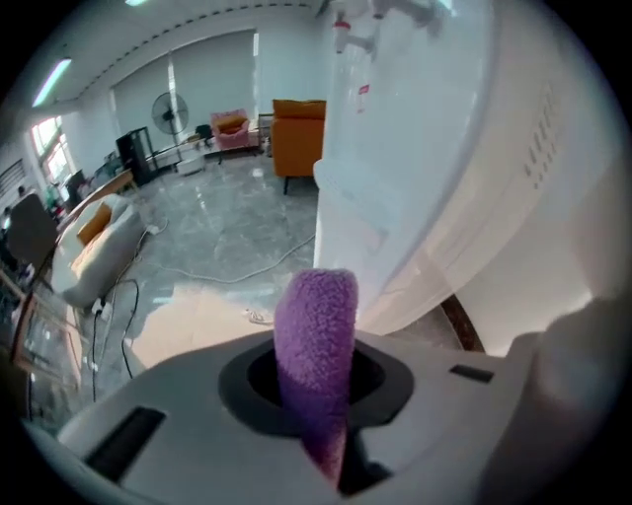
Order the purple cloth located at (317,325) and the spot at pixel (407,336) by distance to the camera: which is closest?
Answer: the purple cloth located at (317,325)
Is the spot at pixel (311,201) further back in the scene than the spot at pixel (203,313)?
Answer: yep
What's the depth of the spot at pixel (242,171) in this frame? No need to be exact. Spell it out.
Answer: one hundred sixty-two centimetres
From the camera, how far is the spot at pixel (280,199)? No need to be exact. Spell it out.
Answer: one hundred nine centimetres
Say the depth of the spot at pixel (192,180). No need to be exact. Spell it out.
Answer: one hundred forty-nine centimetres
